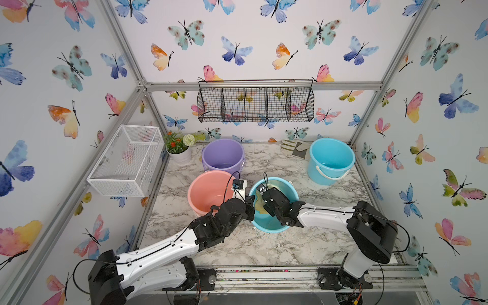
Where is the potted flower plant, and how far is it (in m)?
(178, 147), 1.020 m
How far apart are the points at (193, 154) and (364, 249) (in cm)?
98.8
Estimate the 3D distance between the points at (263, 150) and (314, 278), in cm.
71.4
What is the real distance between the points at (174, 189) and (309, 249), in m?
0.729
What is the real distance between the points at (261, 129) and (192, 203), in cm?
63.2
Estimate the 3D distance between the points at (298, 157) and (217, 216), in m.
0.731
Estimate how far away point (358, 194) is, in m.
1.006
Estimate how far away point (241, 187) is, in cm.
64.3
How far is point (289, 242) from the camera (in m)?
0.850
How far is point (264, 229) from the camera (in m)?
0.728
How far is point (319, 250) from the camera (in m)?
0.828
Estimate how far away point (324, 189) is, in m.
1.020
